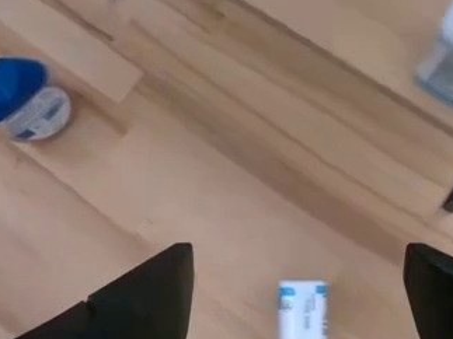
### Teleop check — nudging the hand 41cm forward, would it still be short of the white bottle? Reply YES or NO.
NO

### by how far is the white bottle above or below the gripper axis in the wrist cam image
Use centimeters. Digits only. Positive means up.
-17

